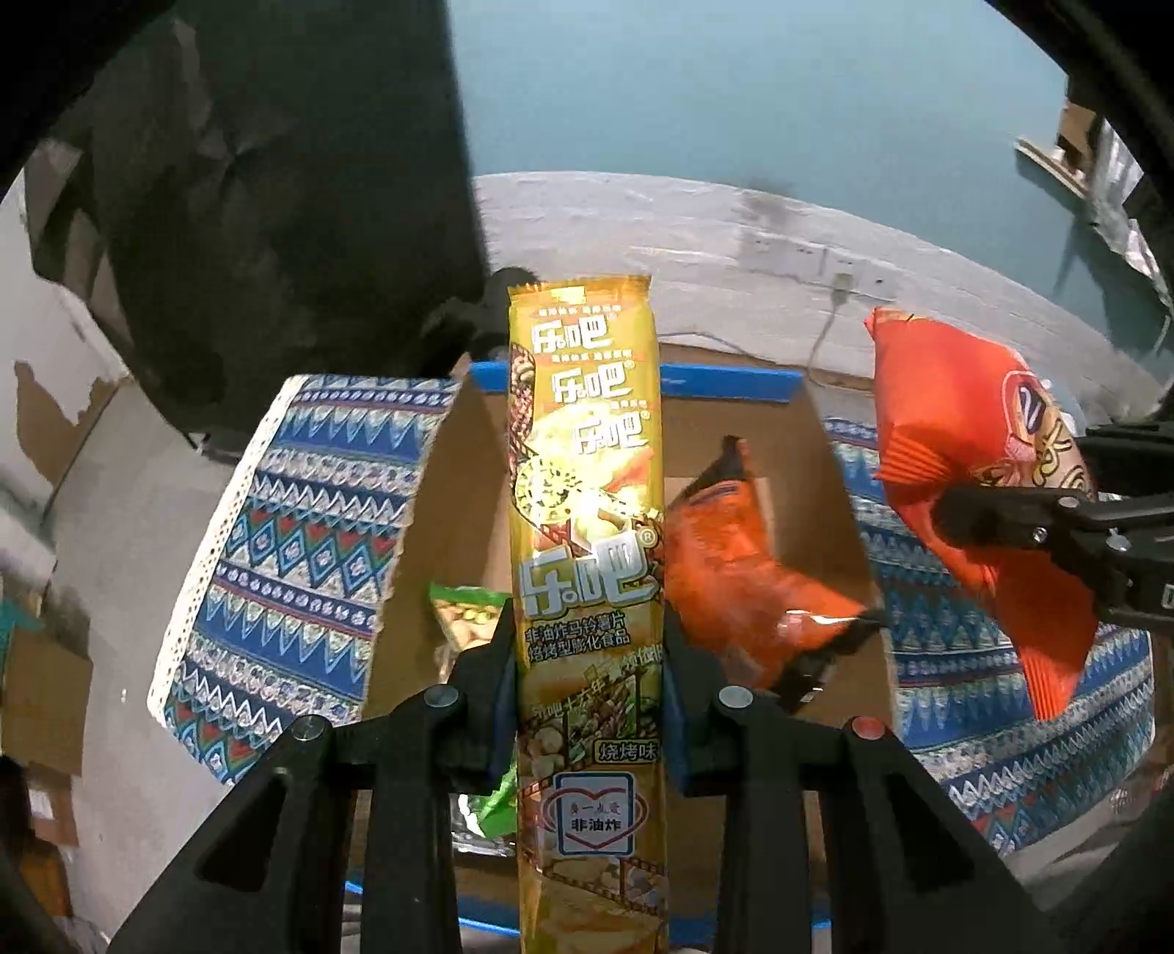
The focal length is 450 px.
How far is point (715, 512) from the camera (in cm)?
22.5
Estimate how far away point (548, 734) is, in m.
0.087
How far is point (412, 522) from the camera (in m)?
0.216
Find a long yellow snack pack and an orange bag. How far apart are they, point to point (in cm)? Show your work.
Long yellow snack pack: pixel (585, 365), depth ~ 11.0 cm
Orange bag: pixel (743, 607), depth ~ 18.4 cm
Gap in the image plane ~ 10.7 cm
Depth gap = 18.4 - 11.0 = 7.4 cm
Straight-line distance = sqrt(gap in the image plane**2 + depth gap**2) = sqrt(10.7**2 + 7.4**2) = 13.0 cm
